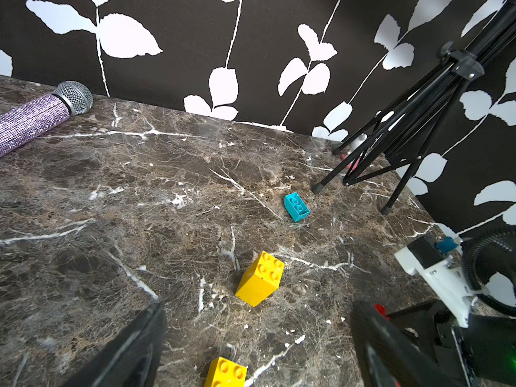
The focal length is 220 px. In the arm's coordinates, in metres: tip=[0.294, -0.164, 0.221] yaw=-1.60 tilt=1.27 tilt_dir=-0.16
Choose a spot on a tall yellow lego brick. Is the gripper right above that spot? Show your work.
Tall yellow lego brick: at (259, 284)
Spot straight below the gripper: (185, 372)
Error right in the image ~ 0.061 m
Error up in the image ~ 0.072 m
Image right, in the arm's axes = (cos(yaw), sin(yaw)) = (cos(-1.60), sin(-1.60)) = (-0.029, -1.000)
Image up, in the arm's axes = (-sin(yaw), cos(yaw)) = (1.000, -0.029)
Move = error right * image right + error up * image up = 0.061 * (-0.029, -1.000) + 0.072 * (1.000, -0.029) = (0.070, -0.063) m
New position = tip + move = (0.294, -0.164) + (0.070, -0.063) = (0.364, -0.227) m
Length of the move = sqrt(0.070**2 + (-0.063)**2) = 0.094 m
Lined up (within 0.02 m)? 0.094 >= 0.02, so no
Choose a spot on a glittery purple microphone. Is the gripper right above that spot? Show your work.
Glittery purple microphone: at (52, 110)
Spot straight below the gripper: (185, 372)
Error right in the image ~ -0.264 m
Error up in the image ~ 0.278 m
Image right, in the arm's axes = (cos(yaw), sin(yaw)) = (cos(-1.60), sin(-1.60)) = (-0.029, -1.000)
Image up, in the arm's axes = (-sin(yaw), cos(yaw)) = (1.000, -0.029)
Move = error right * image right + error up * image up = -0.264 * (-0.029, -1.000) + 0.278 * (1.000, -0.029) = (0.286, 0.256) m
New position = tip + move = (0.294, -0.164) + (0.286, 0.256) = (0.580, 0.092) m
Length of the move = sqrt(0.286**2 + 0.256**2) = 0.384 m
Lined up (within 0.02 m)? 0.384 >= 0.02, so no
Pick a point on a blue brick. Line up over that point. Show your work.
Blue brick: at (295, 206)
Spot straight below the gripper: (185, 372)
Error right in the image ~ 0.157 m
Error up in the image ~ 0.243 m
Image right, in the arm's axes = (cos(yaw), sin(yaw)) = (cos(-1.60), sin(-1.60)) = (-0.029, -1.000)
Image up, in the arm's axes = (-sin(yaw), cos(yaw)) = (1.000, -0.029)
Move = error right * image right + error up * image up = 0.157 * (-0.029, -1.000) + 0.243 * (1.000, -0.029) = (0.238, -0.164) m
New position = tip + move = (0.294, -0.164) + (0.238, -0.164) = (0.532, -0.328) m
Length of the move = sqrt(0.238**2 + (-0.164)**2) = 0.289 m
Lined up before moving (within 0.02 m)? 0.289 >= 0.02, so no
